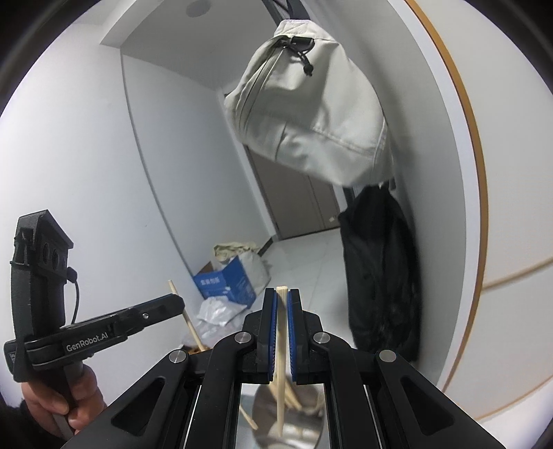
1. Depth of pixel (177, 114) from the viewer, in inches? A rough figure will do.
approximately 58 in
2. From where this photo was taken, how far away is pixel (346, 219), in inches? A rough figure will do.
approximately 15 in
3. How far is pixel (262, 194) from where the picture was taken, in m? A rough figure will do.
approximately 2.50 m
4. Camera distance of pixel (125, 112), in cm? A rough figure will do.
approximately 97 cm
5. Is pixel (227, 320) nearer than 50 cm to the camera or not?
nope
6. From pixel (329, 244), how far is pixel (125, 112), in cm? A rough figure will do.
approximately 211 cm
